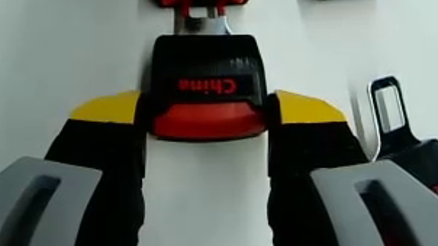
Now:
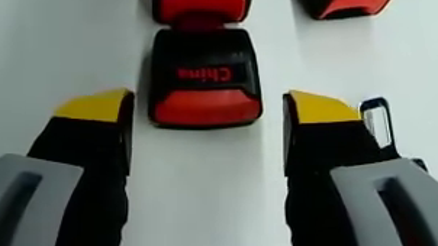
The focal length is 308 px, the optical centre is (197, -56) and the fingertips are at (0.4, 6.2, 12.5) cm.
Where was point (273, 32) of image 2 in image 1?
[277, 12]
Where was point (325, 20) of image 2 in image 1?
[328, 0]
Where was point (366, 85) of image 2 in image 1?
[373, 65]
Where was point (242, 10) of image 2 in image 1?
out of view
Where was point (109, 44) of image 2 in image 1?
[112, 35]
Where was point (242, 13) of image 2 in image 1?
out of view
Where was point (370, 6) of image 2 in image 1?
out of view
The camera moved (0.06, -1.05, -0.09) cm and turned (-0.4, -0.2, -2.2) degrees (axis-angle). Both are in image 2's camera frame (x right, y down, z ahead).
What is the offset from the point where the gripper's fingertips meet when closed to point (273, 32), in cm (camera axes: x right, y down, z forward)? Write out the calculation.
In image 1: (277, 12)
Lens distortion: too large to triangulate
Depth: about 16.9 cm
Right of the camera: about 4.4 cm
Down from the camera: about 5.1 cm
Offset = (right, down, depth) - fingertips = (4.4, 5.1, 16.9) - (0.4, 6.2, 12.5) = (4.0, -1.1, 4.4) cm
Is that point where the fingertips would close? no
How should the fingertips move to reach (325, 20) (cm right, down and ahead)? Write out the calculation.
In image 1: (328, 0)
Lens distortion: too large to triangulate
Depth: about 17.5 cm
Right of the camera: about 7.9 cm
Down from the camera: about 4.8 cm
Offset = (right, down, depth) - fingertips = (7.9, 4.8, 17.5) - (0.4, 6.2, 12.5) = (7.5, -1.4, 5.0) cm
Is that point where the fingertips would close? no
